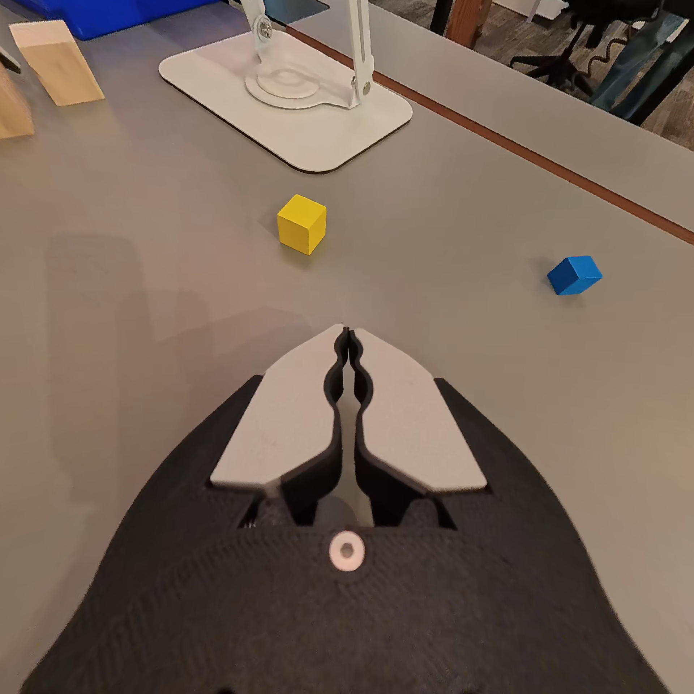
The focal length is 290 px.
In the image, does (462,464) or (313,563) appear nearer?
(313,563)

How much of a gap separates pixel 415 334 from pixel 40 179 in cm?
29.9

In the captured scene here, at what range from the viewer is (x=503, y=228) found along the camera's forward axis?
249 mm

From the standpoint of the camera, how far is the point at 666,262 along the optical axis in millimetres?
252

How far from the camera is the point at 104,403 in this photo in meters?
0.156

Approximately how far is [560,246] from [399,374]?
242 millimetres

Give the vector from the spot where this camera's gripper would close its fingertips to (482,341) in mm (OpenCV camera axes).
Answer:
(92, 4, 54)

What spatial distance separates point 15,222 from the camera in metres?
0.198

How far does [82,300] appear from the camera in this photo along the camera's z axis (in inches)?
7.07

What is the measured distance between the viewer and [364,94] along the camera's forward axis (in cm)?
28.3

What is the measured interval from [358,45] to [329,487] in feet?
1.080

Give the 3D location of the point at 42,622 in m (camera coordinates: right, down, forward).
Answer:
(-0.123, 0.112, 0.118)

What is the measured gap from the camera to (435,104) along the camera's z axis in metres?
0.325

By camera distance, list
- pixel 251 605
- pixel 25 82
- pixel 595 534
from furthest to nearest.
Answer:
pixel 25 82, pixel 595 534, pixel 251 605

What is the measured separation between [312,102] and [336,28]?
20.1 centimetres

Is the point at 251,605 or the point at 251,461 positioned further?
the point at 251,461

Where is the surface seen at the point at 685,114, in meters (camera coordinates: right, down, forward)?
(2.523, -1.732, 2.168)

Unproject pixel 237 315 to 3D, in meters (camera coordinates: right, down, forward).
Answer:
(-0.071, -0.021, 0.187)

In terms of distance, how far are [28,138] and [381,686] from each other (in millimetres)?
388

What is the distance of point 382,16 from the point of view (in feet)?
1.341

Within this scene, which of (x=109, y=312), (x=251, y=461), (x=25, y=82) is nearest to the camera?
(x=251, y=461)

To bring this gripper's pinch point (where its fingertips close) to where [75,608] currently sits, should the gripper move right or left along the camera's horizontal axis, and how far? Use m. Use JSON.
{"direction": "left", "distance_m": 0.113}

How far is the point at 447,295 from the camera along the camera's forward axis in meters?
0.212

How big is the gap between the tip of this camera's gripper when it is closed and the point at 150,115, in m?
0.294

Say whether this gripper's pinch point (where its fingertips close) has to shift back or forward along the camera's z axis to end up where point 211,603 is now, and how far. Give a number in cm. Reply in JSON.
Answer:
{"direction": "back", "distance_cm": 10.1}

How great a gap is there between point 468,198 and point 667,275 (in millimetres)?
177

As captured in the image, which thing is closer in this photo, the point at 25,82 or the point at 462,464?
the point at 462,464
